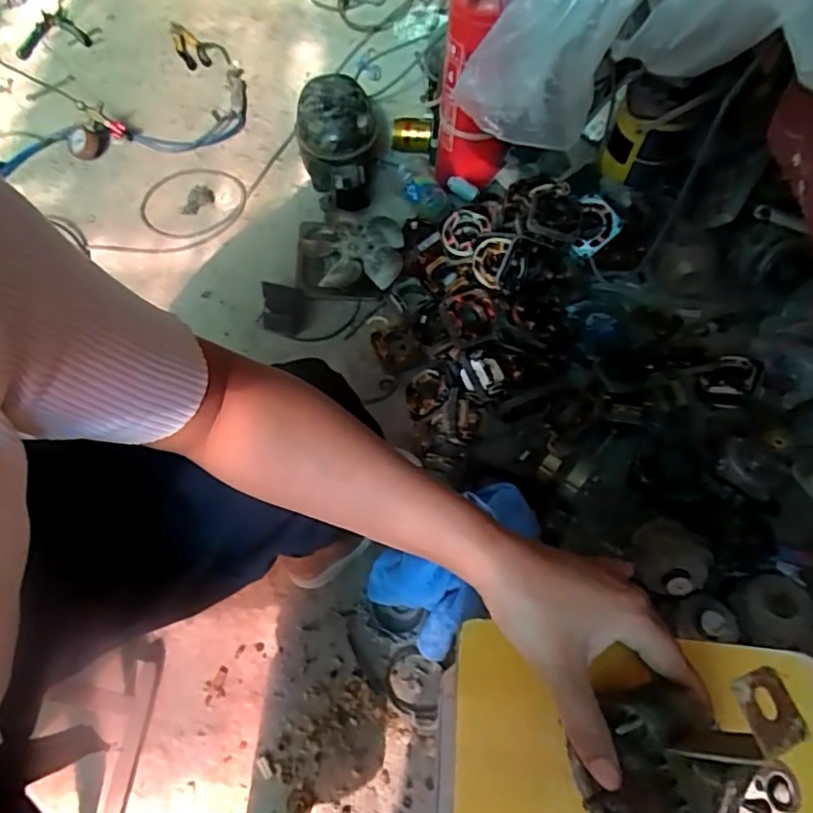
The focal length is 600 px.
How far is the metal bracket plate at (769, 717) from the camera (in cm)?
24.2
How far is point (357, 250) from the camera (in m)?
1.038
